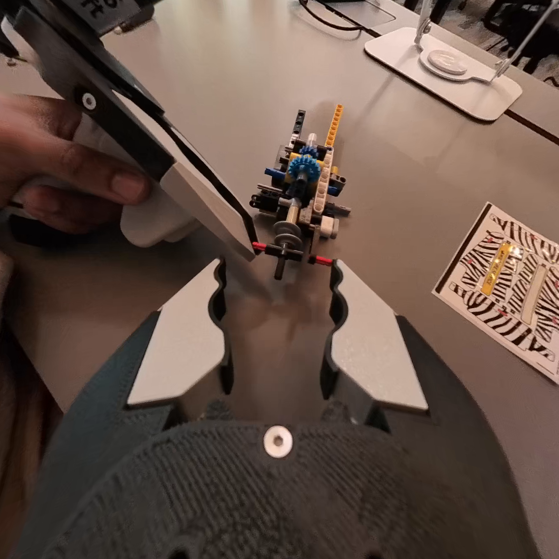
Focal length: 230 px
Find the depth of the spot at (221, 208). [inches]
About 5.1 in from the camera.
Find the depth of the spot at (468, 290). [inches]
About 7.8 in from the camera.
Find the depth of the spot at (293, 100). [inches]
About 11.2 in from the camera.
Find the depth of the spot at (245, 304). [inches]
About 6.7 in from the camera.
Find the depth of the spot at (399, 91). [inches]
About 12.8 in from the camera.
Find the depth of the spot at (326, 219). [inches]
About 6.2 in from the camera.
